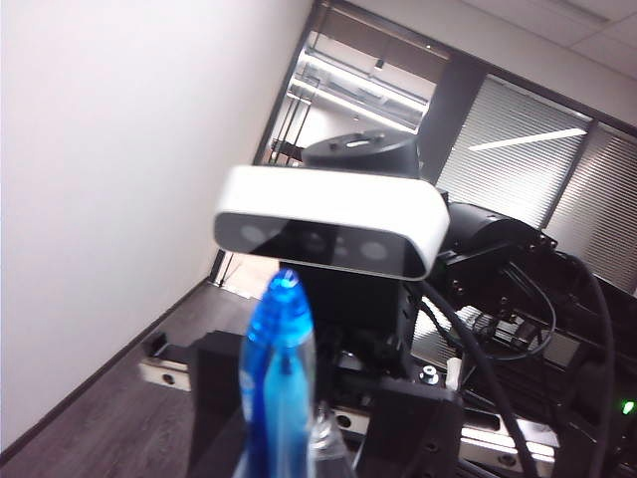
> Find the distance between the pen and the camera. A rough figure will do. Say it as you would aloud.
Eight centimetres
